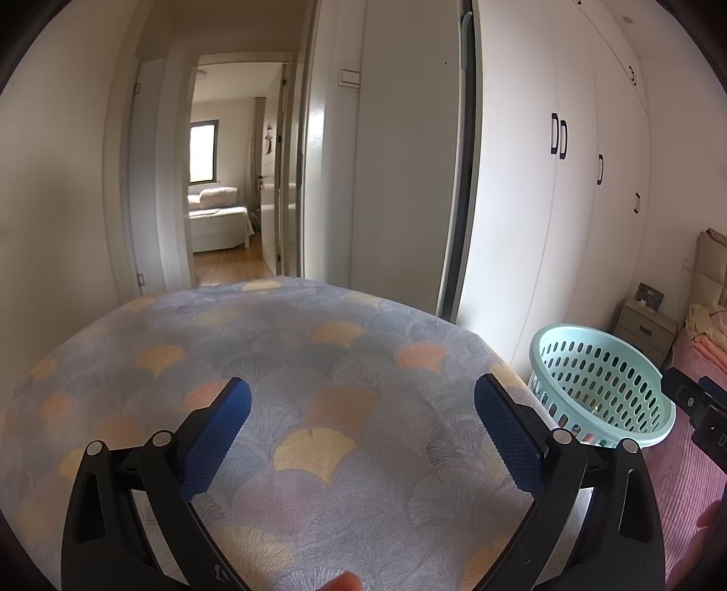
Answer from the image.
<question>how far behind the surface at (330, 498), depth-wise, is the open doorway seen at (227, 182) (inches)?</question>
<answer>~160.1 in</answer>
<question>Need depth of the surface at (252, 301) from the camera. Report lengths in inches.</question>
<answer>~13.5 in</answer>
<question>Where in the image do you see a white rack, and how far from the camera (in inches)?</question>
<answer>not in frame</answer>
<question>The surface at (232, 182) further away than the patterned cloth seen at (291, 355)?</question>
<answer>yes</answer>
